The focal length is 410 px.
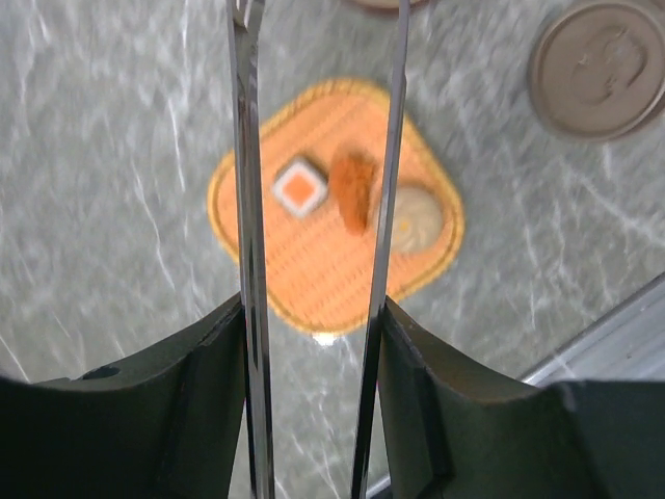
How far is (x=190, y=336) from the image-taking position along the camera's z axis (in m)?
0.10

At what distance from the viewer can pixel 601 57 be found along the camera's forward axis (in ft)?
1.09

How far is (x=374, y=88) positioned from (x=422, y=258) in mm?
152

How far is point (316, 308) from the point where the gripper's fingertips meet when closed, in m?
0.25

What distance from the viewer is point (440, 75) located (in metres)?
0.35

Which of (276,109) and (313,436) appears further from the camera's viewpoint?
(313,436)

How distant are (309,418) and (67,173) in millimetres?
354

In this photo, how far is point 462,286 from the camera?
15.42 inches

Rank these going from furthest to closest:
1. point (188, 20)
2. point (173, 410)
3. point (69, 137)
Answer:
point (69, 137), point (188, 20), point (173, 410)

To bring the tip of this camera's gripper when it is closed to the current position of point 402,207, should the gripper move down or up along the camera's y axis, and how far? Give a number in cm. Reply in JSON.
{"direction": "up", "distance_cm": 5.4}

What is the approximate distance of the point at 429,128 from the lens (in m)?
0.36

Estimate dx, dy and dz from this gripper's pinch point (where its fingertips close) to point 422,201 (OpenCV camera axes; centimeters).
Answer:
(8.1, -6.0, 18.5)

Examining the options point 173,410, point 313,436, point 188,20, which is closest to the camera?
point 173,410

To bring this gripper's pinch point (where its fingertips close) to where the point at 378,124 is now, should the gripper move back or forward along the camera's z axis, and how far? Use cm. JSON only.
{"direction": "forward", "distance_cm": 19.7}

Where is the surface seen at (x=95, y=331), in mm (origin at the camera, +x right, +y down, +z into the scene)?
(-256, 86, 438)

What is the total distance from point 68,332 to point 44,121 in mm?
221

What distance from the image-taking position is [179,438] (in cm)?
7.6

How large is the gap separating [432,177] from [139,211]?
283 millimetres

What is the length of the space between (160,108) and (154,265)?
0.15 m

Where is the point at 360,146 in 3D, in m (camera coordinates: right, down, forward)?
(0.025, -0.093, 0.358)

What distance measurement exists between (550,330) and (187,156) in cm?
38.8

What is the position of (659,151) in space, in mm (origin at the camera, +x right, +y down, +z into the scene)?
(284, -87, 349)

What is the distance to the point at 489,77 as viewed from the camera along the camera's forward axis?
0.35 metres

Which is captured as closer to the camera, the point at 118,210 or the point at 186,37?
the point at 186,37

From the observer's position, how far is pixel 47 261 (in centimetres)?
42.3

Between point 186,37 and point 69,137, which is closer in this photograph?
point 186,37

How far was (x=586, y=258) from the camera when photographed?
1.232 feet
